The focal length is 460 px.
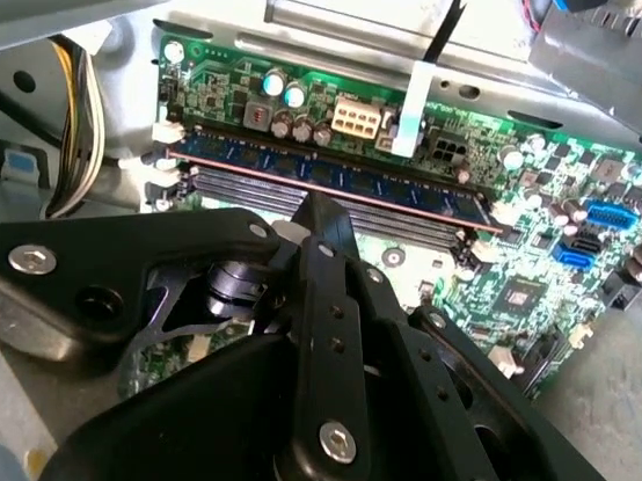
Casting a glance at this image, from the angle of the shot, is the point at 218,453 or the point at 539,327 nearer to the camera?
the point at 218,453

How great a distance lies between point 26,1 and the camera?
0.098m

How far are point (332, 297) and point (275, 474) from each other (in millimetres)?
41

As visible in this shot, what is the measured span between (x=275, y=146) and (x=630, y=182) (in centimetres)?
16.0

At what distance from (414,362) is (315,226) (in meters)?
0.060

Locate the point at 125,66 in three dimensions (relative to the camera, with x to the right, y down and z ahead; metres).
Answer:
(-0.087, -0.077, 0.198)

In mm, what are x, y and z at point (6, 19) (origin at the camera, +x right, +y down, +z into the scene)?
(-62, -44, 87)

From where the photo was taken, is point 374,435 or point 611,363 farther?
point 611,363

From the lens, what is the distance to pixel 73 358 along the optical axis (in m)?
0.064

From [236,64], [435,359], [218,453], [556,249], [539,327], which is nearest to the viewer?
[218,453]

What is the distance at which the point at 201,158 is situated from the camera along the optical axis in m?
0.177

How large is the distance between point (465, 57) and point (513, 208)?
2.86 inches

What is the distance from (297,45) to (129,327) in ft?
0.517

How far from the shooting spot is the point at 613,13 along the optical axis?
12.9cm

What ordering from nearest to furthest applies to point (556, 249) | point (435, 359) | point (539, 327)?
1. point (435, 359)
2. point (556, 249)
3. point (539, 327)

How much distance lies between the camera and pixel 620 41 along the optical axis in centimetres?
13.3

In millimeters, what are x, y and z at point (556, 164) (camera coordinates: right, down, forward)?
(104, -34, 204)

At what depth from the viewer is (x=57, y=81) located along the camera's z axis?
0.202 m

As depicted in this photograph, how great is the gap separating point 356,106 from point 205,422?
0.150 meters

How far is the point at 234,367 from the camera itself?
0.077 m

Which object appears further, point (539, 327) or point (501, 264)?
point (539, 327)

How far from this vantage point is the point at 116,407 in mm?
61

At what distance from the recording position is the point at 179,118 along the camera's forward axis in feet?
0.636
